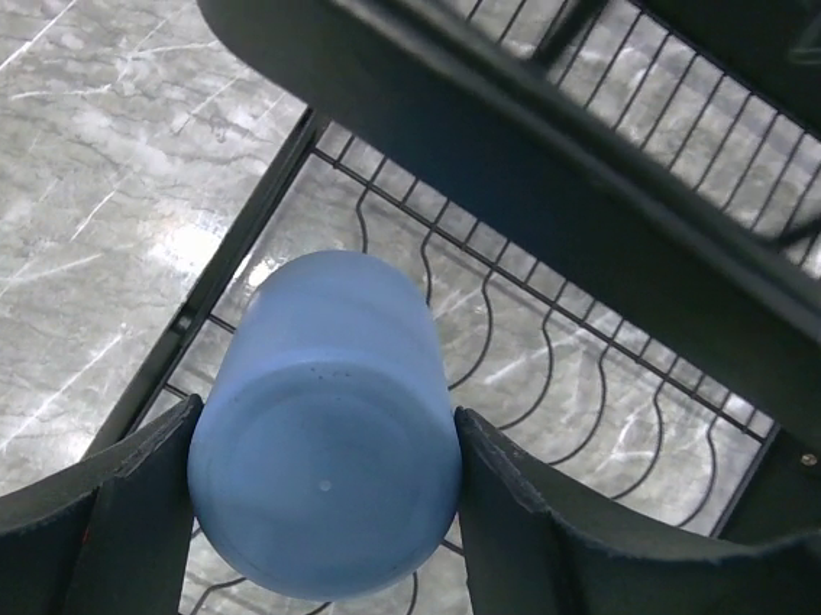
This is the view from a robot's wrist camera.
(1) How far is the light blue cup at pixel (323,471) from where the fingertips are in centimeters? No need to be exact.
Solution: ~3 centimeters.
